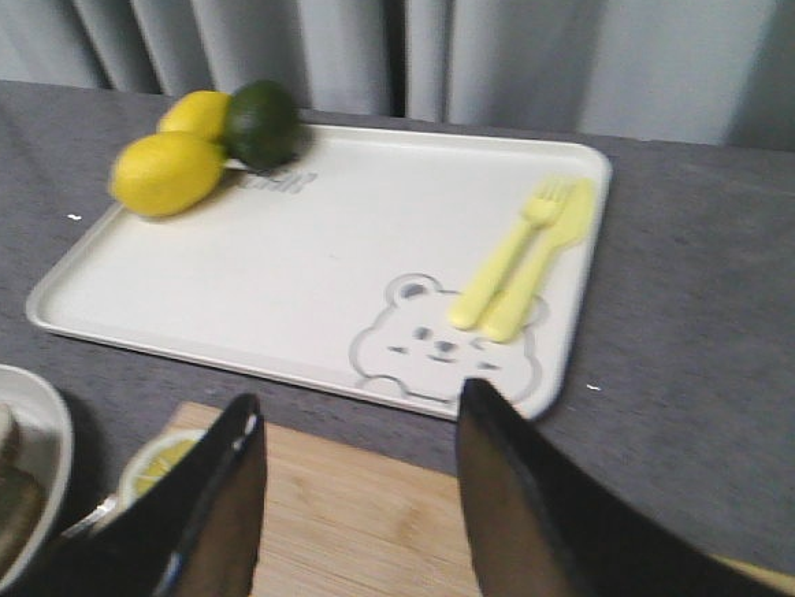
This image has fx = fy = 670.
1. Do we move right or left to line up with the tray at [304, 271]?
left
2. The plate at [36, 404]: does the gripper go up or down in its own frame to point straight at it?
down
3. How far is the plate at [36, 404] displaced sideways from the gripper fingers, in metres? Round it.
0.19 m to the left
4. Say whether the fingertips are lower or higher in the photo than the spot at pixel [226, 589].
higher
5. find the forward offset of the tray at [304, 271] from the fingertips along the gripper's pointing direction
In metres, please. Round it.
about 0.35 m
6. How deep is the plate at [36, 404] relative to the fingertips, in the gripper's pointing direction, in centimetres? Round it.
about 25 cm
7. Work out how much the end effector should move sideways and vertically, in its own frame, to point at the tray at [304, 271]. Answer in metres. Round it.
0.04 m to the left, then 0.11 m down
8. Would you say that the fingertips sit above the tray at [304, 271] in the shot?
no
